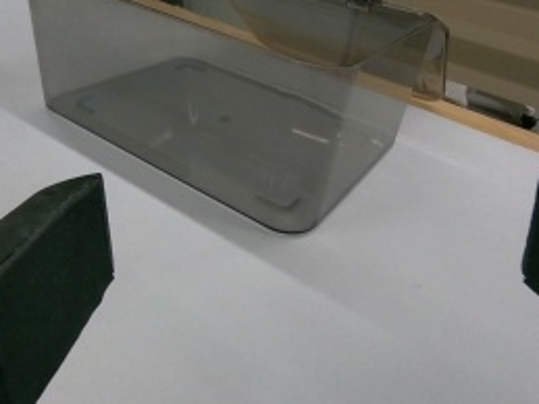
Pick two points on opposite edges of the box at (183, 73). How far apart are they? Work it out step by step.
Actual size ≈ 24.5 cm
Endpoints: (36, 35), (396, 130)
Size in the image = √((396 - 36)² + (130 - 35)²) = 372 px
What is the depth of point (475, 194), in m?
0.31
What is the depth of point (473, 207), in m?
0.29
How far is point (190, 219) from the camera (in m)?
0.25
